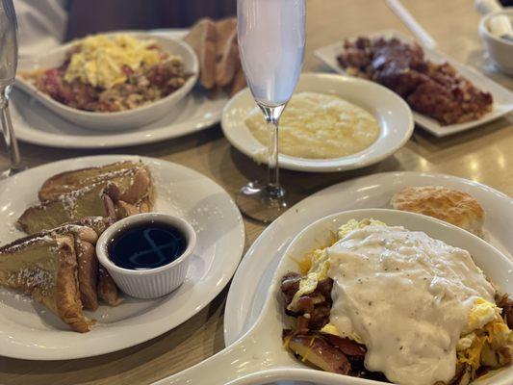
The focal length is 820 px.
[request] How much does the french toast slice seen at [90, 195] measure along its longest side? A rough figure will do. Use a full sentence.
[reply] The estimate for the length of the french toast slice seen at [90, 195] is 13 centimeters.
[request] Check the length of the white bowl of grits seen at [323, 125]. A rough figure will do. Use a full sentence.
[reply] Measured along its longest side, the white bowl of grits seen at [323, 125] is about 20 centimeters.
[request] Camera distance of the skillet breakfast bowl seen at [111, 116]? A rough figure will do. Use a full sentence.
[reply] From the viewpoint of this photo, the skillet breakfast bowl seen at [111, 116] is 89 centimeters away.
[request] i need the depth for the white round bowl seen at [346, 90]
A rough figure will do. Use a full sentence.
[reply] Measured from the camera, the white round bowl seen at [346, 90] is 94 centimeters away.
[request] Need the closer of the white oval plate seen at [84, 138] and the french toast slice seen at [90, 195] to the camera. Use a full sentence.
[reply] Of the french toast slice seen at [90, 195] and the white oval plate seen at [84, 138], the one nearer the lens is the french toast slice.
